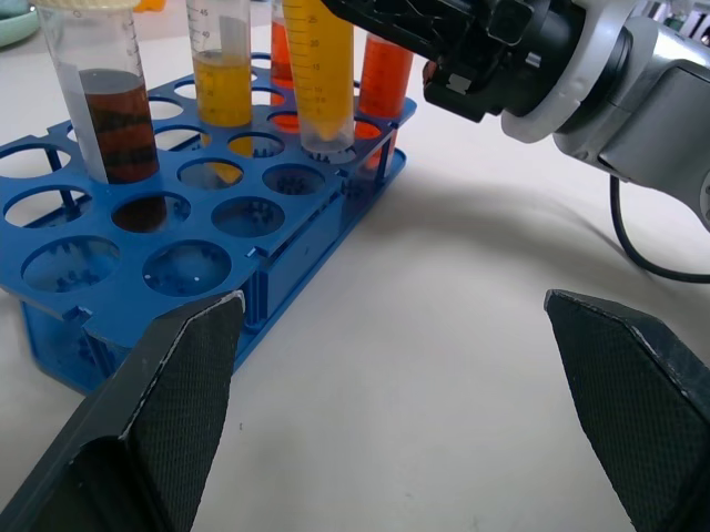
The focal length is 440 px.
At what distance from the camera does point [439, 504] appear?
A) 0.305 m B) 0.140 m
B) 0.140 m

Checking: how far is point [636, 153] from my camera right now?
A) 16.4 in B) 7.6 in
B) 7.6 in

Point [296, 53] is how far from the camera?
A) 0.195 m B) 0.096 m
A) 0.195 m

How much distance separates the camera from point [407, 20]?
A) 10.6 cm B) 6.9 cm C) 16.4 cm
C) 16.4 cm

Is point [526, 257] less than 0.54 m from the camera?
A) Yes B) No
A) Yes

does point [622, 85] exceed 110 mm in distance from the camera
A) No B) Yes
B) Yes

